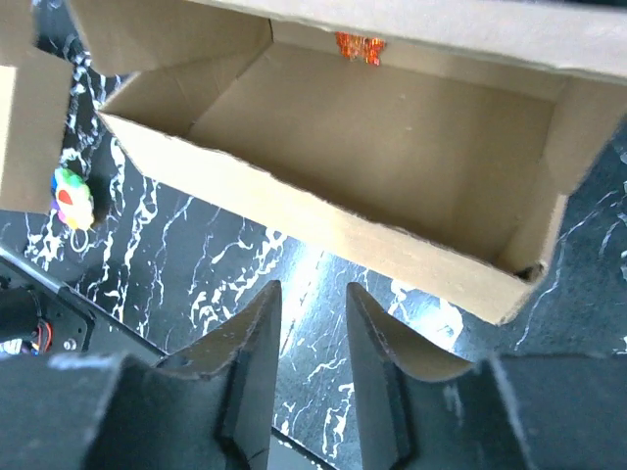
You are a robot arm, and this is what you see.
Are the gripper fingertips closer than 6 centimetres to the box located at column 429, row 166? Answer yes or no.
no
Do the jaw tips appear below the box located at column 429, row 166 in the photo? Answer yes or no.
yes
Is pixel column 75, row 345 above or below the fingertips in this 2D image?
below
